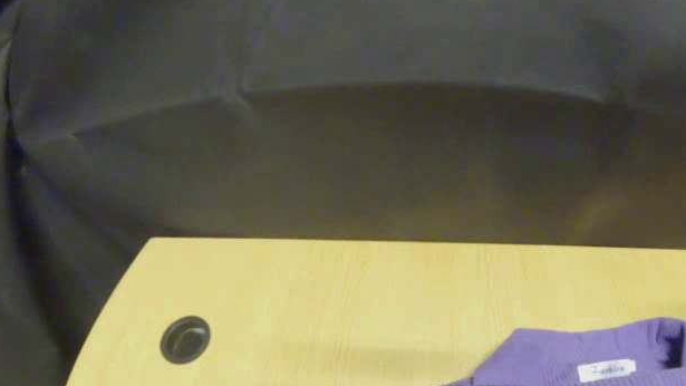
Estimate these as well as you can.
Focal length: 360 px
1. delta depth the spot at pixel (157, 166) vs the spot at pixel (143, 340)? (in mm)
90 mm
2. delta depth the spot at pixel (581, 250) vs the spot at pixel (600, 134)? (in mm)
66 mm
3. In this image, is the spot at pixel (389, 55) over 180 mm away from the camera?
Yes
